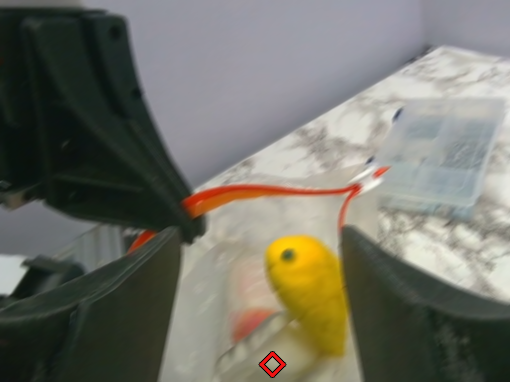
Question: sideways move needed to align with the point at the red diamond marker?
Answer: About 0.5 centimetres to the right, I think.

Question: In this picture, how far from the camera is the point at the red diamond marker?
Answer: 24.3 centimetres.

